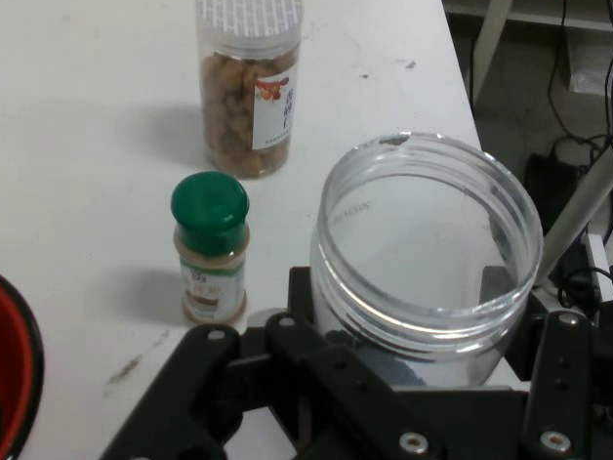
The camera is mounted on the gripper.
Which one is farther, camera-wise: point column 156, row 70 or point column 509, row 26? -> Point column 509, row 26.
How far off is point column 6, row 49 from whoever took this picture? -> 48.8 centimeters.
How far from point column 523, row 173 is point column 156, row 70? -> 93.7 centimeters.
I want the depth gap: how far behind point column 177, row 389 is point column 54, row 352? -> 21.2 centimeters.
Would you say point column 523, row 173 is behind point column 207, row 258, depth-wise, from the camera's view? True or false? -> True.
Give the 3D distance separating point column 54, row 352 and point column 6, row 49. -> 28.8 centimeters.
